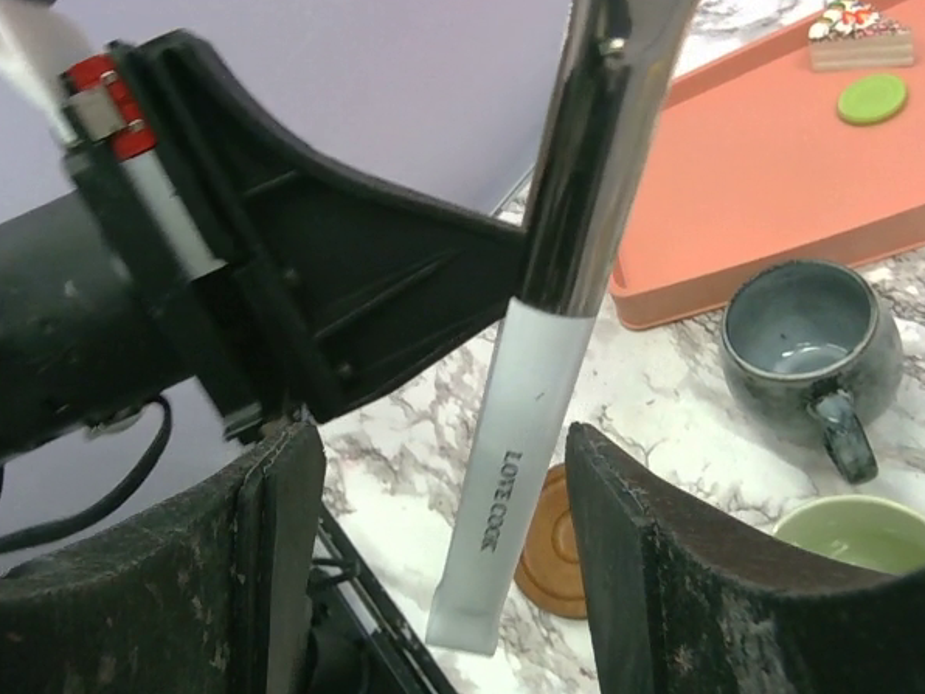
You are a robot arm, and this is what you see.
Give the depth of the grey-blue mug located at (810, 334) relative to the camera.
42.7 centimetres
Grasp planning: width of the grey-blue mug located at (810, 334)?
10.2 centimetres
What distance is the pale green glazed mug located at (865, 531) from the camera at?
32.2 centimetres
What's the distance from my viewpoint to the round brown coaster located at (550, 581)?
45.1 centimetres
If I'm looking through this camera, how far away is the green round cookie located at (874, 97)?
49.0 centimetres
